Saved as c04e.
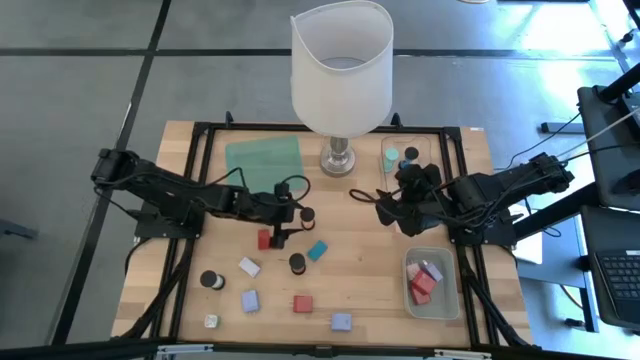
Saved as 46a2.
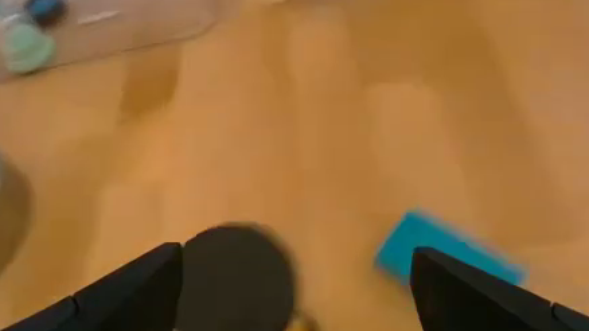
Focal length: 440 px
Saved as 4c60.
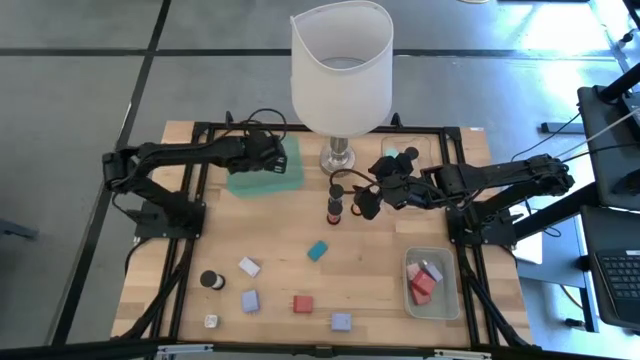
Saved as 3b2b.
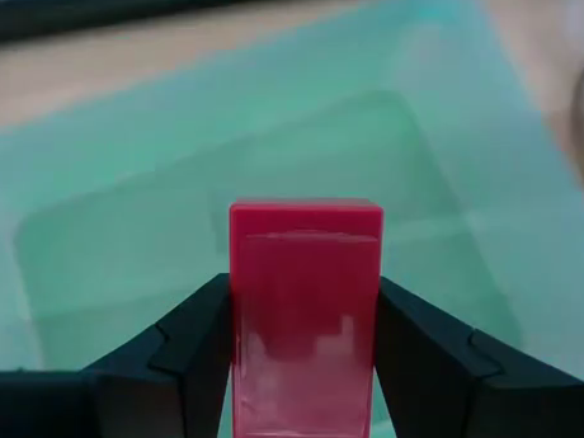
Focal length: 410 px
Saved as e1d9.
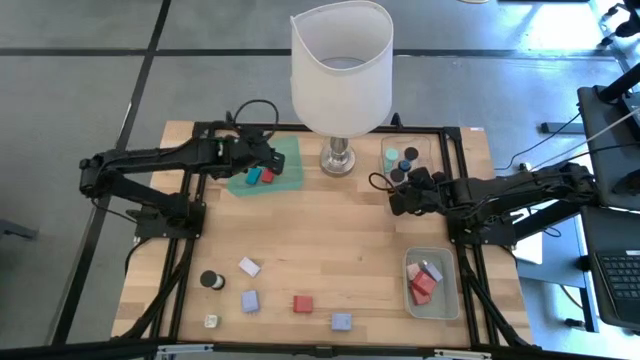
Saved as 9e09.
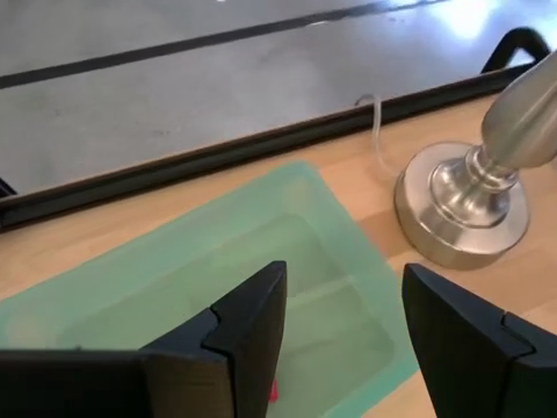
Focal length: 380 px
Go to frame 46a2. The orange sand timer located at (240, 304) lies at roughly 0.133 m from the camera.
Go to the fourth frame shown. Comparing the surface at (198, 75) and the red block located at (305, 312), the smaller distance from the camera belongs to the red block located at (305, 312).
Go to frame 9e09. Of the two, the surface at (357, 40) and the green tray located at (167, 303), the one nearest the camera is the green tray located at (167, 303).
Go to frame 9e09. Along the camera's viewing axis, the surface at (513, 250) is 0.358 m out.
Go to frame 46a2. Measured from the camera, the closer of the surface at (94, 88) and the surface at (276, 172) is the surface at (276, 172).
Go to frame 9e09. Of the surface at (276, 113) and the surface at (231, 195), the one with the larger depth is the surface at (276, 113).
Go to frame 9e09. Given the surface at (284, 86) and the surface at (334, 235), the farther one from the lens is the surface at (284, 86).
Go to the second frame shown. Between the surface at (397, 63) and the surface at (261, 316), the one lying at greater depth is the surface at (397, 63).
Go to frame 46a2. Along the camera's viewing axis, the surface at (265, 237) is 0.143 m out.
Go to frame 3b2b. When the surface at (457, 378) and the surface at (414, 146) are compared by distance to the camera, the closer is the surface at (457, 378).
